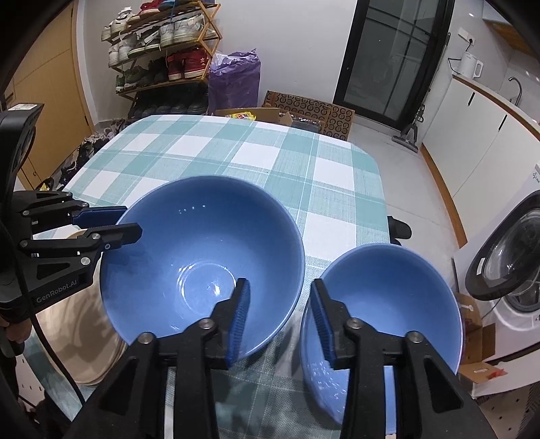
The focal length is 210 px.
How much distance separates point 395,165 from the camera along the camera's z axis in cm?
126.3

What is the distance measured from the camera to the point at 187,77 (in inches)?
28.26

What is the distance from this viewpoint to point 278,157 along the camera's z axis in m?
0.37

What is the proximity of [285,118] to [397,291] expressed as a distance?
34.93 inches

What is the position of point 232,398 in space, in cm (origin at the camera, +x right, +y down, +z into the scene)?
(-4.7, 16.6, 15.5)

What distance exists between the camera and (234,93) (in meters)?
0.76

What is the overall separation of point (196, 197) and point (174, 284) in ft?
0.30

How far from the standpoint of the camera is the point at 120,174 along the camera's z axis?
31.5 cm

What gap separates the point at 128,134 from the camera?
0.40 meters

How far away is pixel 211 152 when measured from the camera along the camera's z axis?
0.37 meters

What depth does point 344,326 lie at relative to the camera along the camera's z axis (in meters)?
0.08

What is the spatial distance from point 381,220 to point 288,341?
0.24 metres

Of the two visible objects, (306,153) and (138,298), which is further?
(306,153)

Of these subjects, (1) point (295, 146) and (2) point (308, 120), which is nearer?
(1) point (295, 146)

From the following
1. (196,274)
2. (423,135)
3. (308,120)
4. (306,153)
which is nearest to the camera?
(196,274)

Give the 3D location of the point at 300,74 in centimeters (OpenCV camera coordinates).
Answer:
(11.1, -83.9, 85.3)

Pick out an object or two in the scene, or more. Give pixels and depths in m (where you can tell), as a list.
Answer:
- table (236, 151): 0.374 m
- small bowl (388, 297): 0.202 m
- plate (83, 331)
- big bowl (202, 257): 0.215 m

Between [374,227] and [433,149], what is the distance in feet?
5.46
